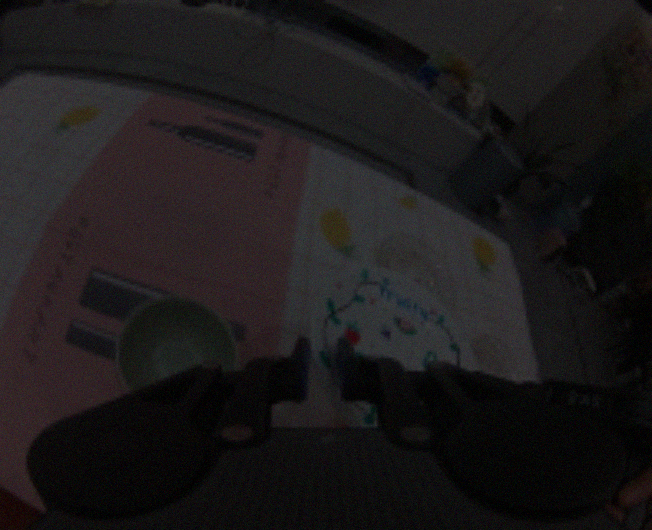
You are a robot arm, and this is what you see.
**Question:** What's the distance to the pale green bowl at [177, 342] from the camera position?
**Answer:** Roughly 0.246 metres.

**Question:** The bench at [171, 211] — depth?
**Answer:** Roughly 0.318 metres.

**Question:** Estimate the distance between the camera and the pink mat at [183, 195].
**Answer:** Roughly 0.335 metres.

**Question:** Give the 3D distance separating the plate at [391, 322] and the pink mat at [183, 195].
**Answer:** Roughly 0.286 metres.

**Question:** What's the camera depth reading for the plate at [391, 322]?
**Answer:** Roughly 0.206 metres.

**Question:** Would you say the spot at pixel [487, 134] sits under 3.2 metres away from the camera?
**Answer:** Yes.

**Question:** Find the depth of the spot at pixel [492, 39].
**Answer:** Roughly 1.103 metres.

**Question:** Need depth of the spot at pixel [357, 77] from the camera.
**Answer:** Roughly 1.222 metres.

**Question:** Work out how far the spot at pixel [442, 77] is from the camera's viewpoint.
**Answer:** Roughly 1.296 metres.

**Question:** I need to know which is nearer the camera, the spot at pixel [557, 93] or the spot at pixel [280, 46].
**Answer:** The spot at pixel [280, 46].

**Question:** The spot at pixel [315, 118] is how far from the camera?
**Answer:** Roughly 1.317 metres.

